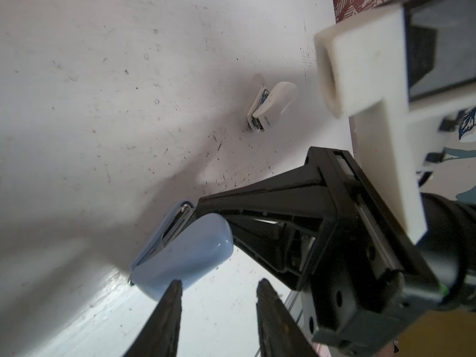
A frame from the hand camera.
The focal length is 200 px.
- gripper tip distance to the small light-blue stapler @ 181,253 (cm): 2.7
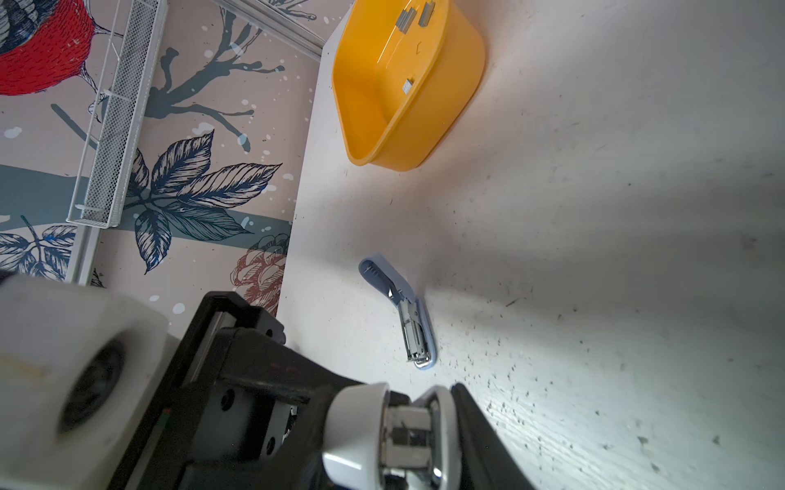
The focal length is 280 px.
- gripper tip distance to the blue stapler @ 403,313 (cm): 16.8
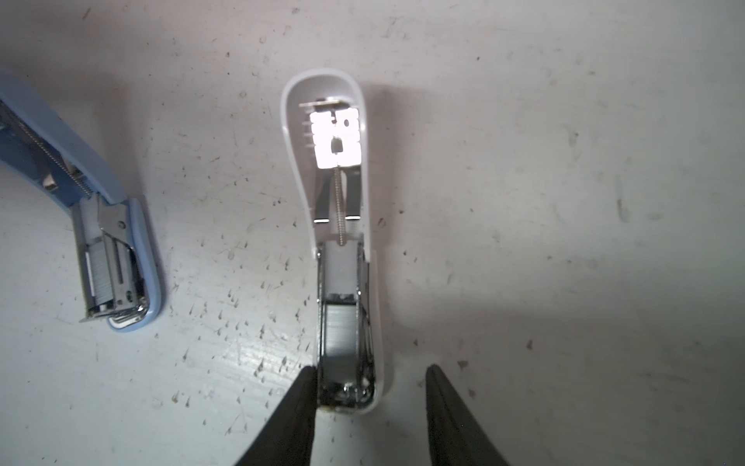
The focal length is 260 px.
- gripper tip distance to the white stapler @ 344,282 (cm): 3.3
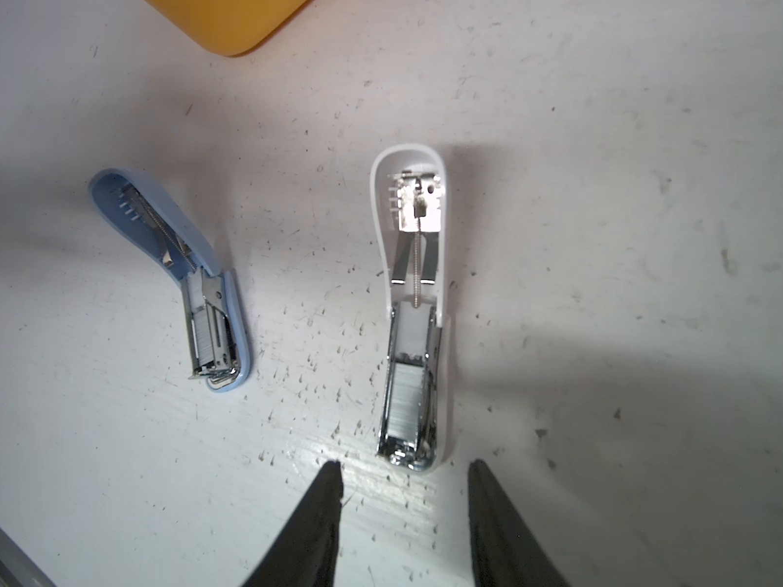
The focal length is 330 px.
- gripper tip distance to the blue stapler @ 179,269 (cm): 15.0
